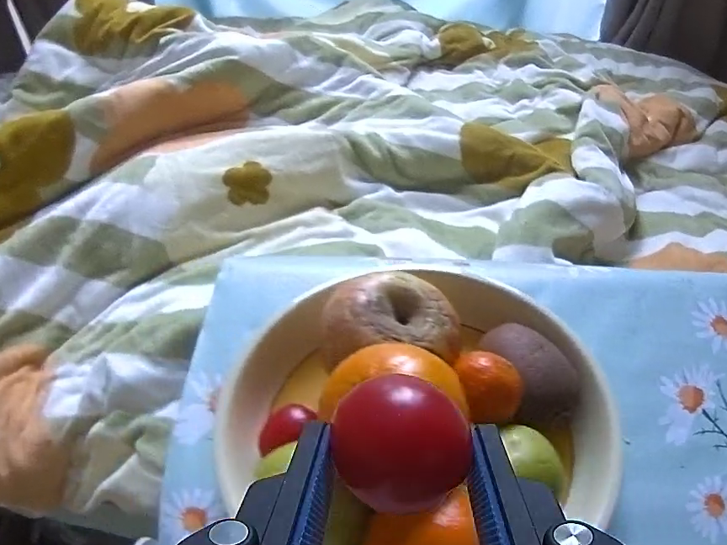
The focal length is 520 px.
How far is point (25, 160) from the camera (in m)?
0.592
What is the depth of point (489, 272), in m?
0.357
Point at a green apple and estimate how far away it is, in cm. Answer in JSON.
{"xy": [533, 457], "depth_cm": 21.0}
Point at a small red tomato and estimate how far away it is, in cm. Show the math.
Pixel: (398, 434)
Opposite edges: (349, 391), (447, 493)
Size in pixels = sqrt((447 - 349)**2 + (493 - 391)**2) = 141 px
Actual size ~ 3.1 cm
Distance = focal length * actual size / size in pixels = 520 * 3.1 / 141 = 11.4 cm
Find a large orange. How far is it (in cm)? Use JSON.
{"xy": [389, 357], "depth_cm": 19.3}
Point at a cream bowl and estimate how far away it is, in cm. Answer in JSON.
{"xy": [290, 339], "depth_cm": 28.3}
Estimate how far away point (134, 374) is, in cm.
46.4
